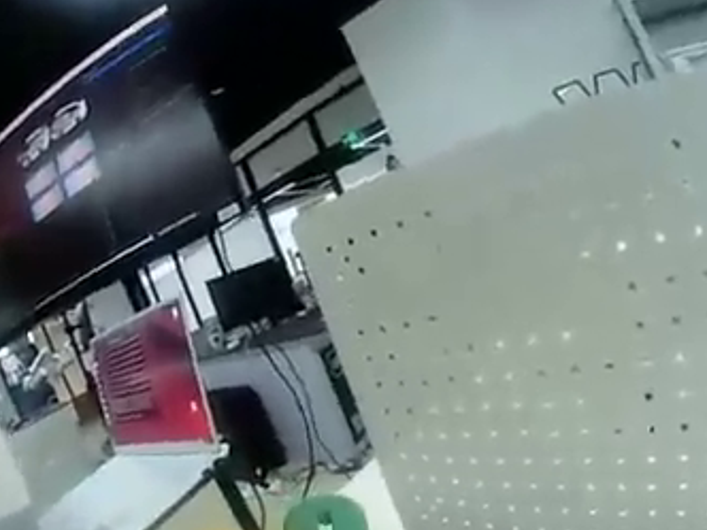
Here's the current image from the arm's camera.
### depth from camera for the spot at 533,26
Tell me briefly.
The depth is 232.1 cm.

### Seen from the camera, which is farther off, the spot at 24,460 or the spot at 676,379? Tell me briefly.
I'd go with the spot at 24,460.

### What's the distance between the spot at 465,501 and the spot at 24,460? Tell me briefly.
Around 444.9 cm.

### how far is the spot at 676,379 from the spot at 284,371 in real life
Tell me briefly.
About 245.5 cm.

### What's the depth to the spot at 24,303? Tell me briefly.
About 61.7 cm.

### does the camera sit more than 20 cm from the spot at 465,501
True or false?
true

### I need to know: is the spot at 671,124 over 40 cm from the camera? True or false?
false

